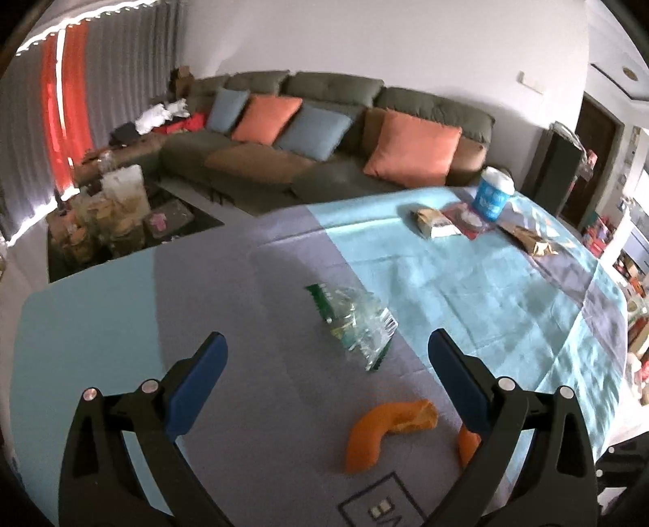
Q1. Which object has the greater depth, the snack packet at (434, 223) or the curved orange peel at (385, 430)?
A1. The snack packet.

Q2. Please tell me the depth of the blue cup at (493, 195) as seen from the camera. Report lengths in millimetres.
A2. ~312 mm.

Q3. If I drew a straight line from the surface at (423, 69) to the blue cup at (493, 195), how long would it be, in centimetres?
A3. ~145.9 cm.

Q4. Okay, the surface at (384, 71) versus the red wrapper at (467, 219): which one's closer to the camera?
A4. The red wrapper at (467, 219).

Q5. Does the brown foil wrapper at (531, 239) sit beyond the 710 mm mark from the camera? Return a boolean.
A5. False

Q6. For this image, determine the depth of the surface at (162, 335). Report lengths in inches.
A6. ~5.7 in.

